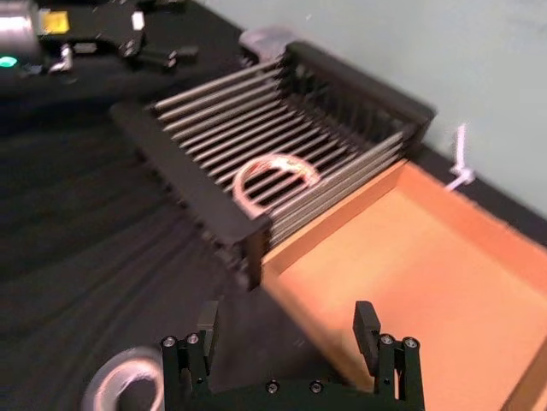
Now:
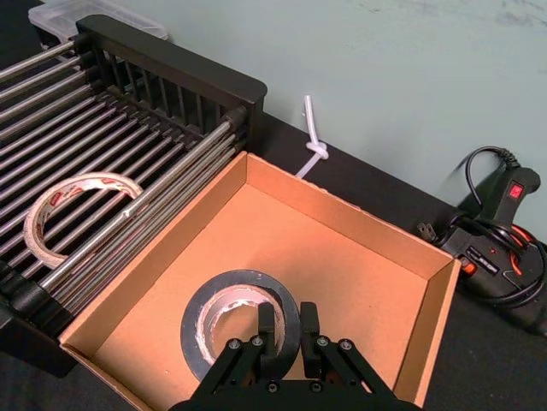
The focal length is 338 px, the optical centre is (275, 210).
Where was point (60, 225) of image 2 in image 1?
[254, 187]
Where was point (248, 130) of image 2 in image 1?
[413, 142]
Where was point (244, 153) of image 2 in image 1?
[404, 160]
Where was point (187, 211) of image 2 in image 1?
[355, 195]
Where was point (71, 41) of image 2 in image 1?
[281, 57]
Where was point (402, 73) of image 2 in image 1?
out of view
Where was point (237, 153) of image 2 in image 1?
[398, 160]
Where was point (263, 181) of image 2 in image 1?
[412, 188]
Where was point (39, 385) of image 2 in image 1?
[232, 291]
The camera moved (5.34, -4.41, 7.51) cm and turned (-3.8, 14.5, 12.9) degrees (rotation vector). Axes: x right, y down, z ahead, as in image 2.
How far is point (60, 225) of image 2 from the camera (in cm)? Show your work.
Match in image 1: (254, 187)
Lens distortion: small
Corrected for the turn = (254, 187) rotated by (3.8, -14.5, -12.9) degrees = (157, 178)
Disparity in x = 157 − 60 = 97 px
Pixels from centre = 157 − 275 = -118 px
Depth = (focal length × move right − pixels from centre × move ahead) ÷ disparity = (338 × 5.34 − (-118) × 7.51) ÷ 97 = (1804.92 − (-886.18)) ÷ 97 = 2691.1 ÷ 97 = 27.7 cm
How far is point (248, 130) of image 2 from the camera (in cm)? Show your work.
Match in image 1: (413, 142)
Lens distortion: small
Corrected for the turn = (413, 142) rotated by (3.8, -14.5, -12.9) degrees = (303, 105)
Disparity in x = 303 − 248 = 55 px
Pixels from centre = 303 − 275 = 28 px
Depth = (focal length × move right − pixels from centre × move ahead) ÷ disparity = (338 × 5.34 − 28 × 7.51) ÷ 55 = (1804.92 − 210.28) ÷ 55 = 1594.64 ÷ 55 = 29.0 cm
